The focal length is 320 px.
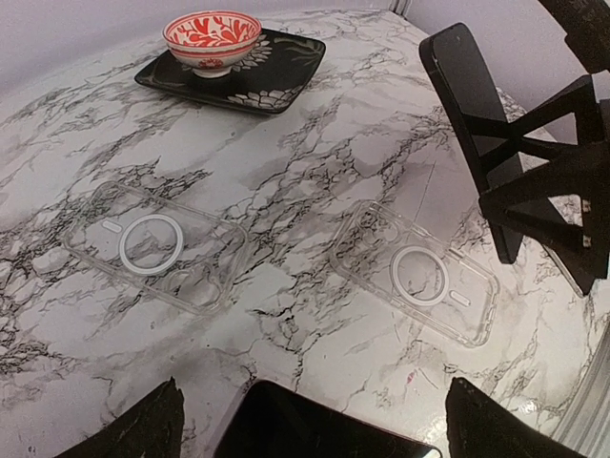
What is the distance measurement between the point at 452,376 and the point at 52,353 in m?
0.30

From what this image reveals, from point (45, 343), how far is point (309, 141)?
30.3 centimetres

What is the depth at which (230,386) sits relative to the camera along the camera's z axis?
193mm

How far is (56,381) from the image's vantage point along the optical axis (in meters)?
0.17

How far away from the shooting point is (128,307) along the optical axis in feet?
0.68

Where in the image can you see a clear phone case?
[419, 281]

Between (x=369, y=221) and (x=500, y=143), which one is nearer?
(x=500, y=143)

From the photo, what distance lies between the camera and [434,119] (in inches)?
15.13

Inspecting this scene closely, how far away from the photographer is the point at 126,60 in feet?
1.19

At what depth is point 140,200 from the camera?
0.829 feet

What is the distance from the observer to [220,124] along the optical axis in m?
0.31

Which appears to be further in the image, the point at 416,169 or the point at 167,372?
the point at 416,169

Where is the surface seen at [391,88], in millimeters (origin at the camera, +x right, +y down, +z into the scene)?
(111, -204, 406)

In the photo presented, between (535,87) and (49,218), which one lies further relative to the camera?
(535,87)

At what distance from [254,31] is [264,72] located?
0.05 metres

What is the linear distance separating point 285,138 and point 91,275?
0.729 feet

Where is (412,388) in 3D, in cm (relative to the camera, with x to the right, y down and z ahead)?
(7.4, 11.2, 21.0)

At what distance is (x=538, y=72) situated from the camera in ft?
1.56
